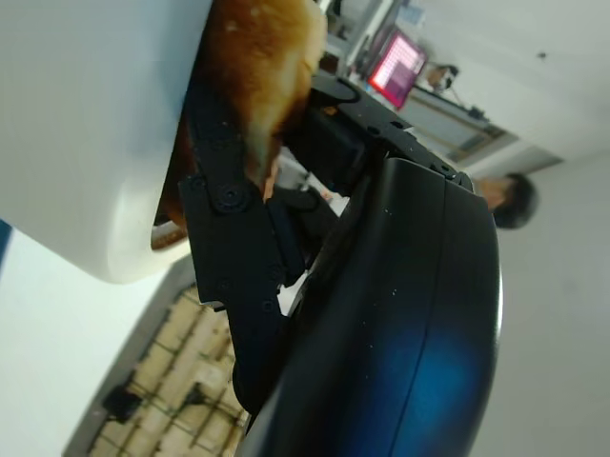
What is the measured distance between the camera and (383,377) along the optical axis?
0.051 meters

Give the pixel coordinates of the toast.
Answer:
[262, 57]

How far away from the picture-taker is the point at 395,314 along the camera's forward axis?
5.5 cm
